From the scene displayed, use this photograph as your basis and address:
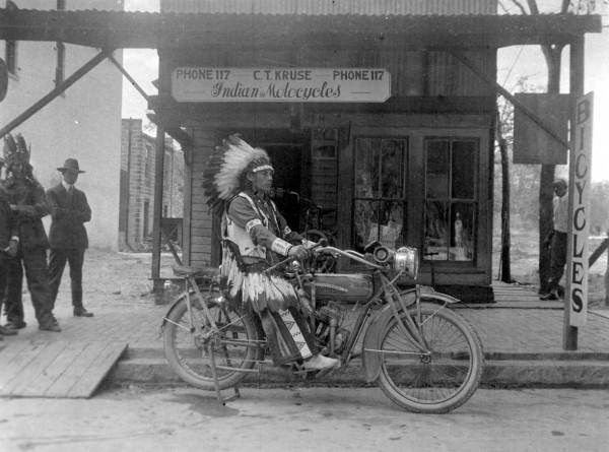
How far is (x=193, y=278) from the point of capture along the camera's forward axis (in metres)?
4.97

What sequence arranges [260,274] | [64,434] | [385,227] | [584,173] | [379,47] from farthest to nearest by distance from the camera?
[385,227] > [379,47] > [584,173] > [260,274] > [64,434]

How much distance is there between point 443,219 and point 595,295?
152 inches

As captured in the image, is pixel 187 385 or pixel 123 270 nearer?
pixel 187 385

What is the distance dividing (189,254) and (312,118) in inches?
127

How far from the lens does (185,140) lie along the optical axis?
32.1ft

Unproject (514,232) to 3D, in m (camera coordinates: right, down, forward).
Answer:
(22.67, 0.66, 67.75)

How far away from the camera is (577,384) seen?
5.48m

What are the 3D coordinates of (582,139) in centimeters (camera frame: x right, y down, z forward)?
(260, -81, 586)

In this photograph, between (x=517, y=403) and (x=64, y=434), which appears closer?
(x=64, y=434)

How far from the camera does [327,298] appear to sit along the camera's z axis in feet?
15.5

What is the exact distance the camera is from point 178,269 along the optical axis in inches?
196

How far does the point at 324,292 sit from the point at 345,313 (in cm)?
24

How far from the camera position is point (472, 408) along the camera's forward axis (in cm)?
466

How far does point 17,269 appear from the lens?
648 cm

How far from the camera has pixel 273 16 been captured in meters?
6.23

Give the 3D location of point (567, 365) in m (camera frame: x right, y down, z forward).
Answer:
(2.33, 1.23, 5.55)

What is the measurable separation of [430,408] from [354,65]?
6.17m

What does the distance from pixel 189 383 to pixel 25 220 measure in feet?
8.99

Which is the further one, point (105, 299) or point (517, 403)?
point (105, 299)

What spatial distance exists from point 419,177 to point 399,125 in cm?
82

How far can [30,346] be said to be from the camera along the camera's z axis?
566 cm

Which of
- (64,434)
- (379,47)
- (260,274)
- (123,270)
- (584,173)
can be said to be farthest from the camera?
(123,270)
